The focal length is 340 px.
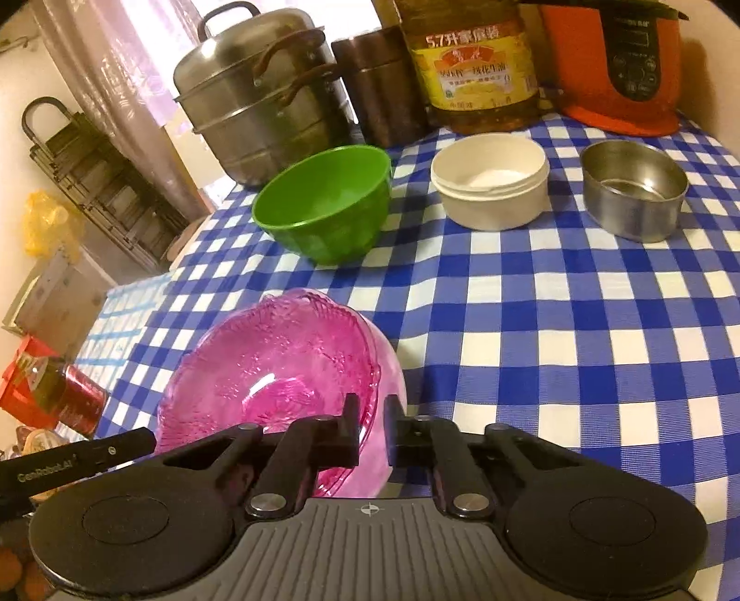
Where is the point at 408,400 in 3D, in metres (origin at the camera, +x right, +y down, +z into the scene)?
(0.027, 0.056, 0.235)

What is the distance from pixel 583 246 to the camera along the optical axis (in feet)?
0.845

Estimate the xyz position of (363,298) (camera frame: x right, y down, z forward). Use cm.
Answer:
(-0.5, -1.9, 31.9)

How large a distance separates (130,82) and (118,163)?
635 mm

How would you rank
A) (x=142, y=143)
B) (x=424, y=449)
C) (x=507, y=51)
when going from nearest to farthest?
1. (x=424, y=449)
2. (x=507, y=51)
3. (x=142, y=143)

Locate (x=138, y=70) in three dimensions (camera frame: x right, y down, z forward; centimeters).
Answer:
(-121.3, -130.9, 114.2)

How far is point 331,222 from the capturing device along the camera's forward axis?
29.0 cm

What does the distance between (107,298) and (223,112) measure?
54.97 inches

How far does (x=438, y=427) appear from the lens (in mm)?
92

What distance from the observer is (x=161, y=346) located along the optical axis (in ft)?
1.249

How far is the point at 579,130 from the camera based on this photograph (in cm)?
36.4

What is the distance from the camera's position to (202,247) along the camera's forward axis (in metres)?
0.501

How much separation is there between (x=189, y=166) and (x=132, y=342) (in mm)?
876

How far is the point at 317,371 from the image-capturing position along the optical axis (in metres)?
0.258

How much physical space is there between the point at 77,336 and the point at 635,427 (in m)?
1.796

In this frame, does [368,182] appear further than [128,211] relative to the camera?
No

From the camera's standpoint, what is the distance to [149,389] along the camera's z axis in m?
0.339

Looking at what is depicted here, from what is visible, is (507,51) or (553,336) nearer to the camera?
(553,336)

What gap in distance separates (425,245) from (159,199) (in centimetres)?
230.1

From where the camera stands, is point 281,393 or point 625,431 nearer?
point 625,431

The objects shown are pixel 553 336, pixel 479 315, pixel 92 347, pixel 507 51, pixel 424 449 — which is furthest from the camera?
pixel 92 347

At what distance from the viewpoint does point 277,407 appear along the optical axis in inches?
10.23
